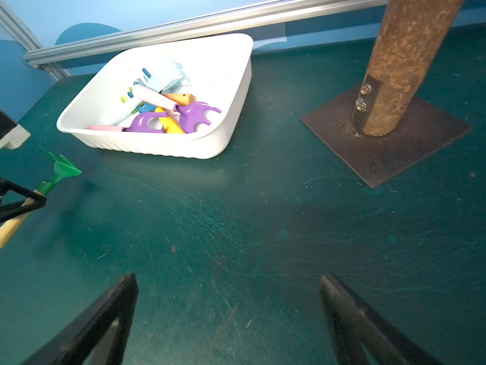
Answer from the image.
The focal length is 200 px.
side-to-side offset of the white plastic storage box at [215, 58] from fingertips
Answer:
Should be 0.021 m left.
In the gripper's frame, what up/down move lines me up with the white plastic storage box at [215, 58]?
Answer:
Go 0.099 m up.
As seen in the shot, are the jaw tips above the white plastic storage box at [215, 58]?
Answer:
No.
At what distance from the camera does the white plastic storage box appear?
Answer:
About 0.432 m from the camera.
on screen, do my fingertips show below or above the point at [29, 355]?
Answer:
In the 2D image, the fingertips are above the point at [29, 355].
